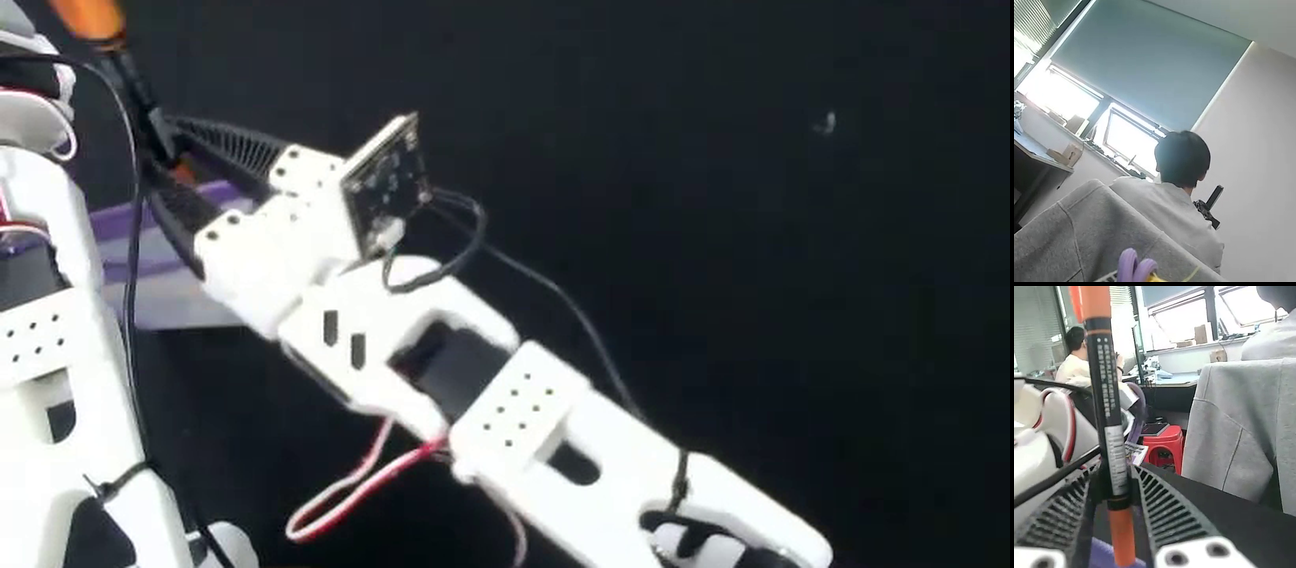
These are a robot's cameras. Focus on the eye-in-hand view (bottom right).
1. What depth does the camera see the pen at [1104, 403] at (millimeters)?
Approximately 120 millimeters.
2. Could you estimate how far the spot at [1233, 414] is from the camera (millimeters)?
The spot at [1233, 414] sits about 565 millimeters away.
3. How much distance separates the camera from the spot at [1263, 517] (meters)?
Close to 0.440 meters.
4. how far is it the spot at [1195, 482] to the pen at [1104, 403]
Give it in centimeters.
My estimate is 45.4 centimeters.
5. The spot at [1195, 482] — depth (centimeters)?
It's 54.5 centimeters away.
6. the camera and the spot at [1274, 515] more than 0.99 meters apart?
no
